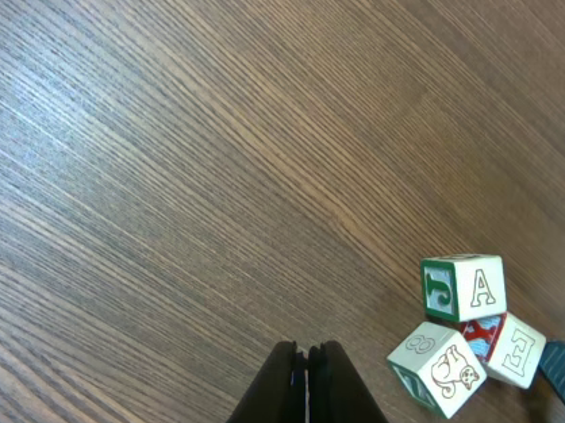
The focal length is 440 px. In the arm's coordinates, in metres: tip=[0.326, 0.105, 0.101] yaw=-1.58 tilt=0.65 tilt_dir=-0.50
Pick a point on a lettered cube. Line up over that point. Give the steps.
Lettered cube: at (434, 362)
Where the gripper would land: (225, 305)
Gap right in the image ≈ 0.093 m
Gap up in the image ≈ -0.025 m
Image right, in the arm's axes = (cos(yaw), sin(yaw)) = (cos(-1.58), sin(-1.58)) = (-0.009, -1.000)
Image up, in the arm's axes = (-sin(yaw), cos(yaw)) = (1.000, -0.009)
Move = gap right · image right + gap up · image up = 0.093 · (-0.009, -1.000) + (-0.025) · (1.000, -0.009) = (-0.026, -0.093) m
New position = tip + move = (0.326, 0.105) + (-0.026, -0.093) = (0.300, 0.012) m
Distance to move = √((-0.026)² + (-0.093)²) = 0.097 m
Lined up before moving (within 0.02 m)? 0.097 ≥ 0.02, so no
